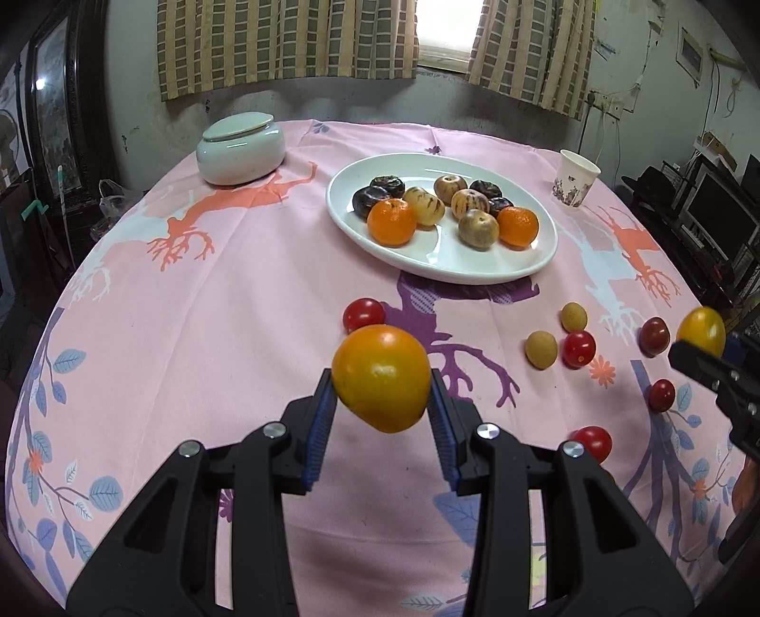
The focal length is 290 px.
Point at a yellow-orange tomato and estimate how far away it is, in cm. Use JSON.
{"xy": [381, 378], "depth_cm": 9.7}
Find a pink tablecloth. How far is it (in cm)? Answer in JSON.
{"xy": [238, 332], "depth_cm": 20.0}
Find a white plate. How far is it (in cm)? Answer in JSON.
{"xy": [475, 273], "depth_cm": 21.0}
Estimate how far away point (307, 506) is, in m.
0.13
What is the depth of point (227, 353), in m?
0.19
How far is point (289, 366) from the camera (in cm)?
18.9
